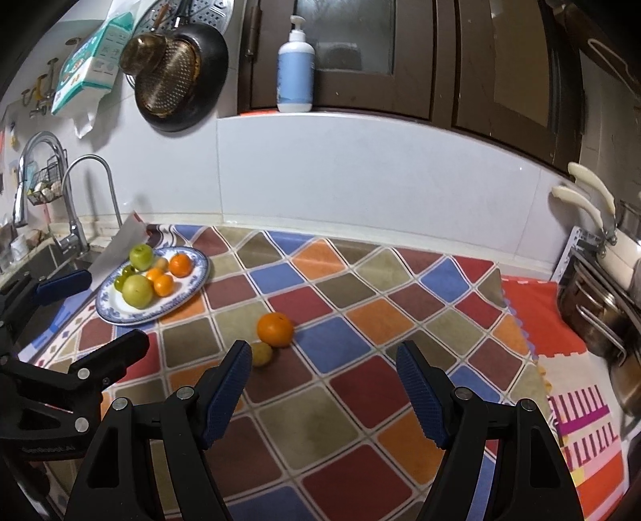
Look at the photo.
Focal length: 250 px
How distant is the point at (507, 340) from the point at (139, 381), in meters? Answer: About 0.476 meters apart.
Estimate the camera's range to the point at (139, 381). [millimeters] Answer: It's roughly 199 millimeters from the lens.
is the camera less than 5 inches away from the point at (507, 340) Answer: No.
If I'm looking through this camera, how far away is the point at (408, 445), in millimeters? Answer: The point at (408, 445) sits about 175 millimeters away.
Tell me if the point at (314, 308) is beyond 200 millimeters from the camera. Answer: Yes.
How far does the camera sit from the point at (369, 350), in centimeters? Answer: 27.2 centimeters or so.
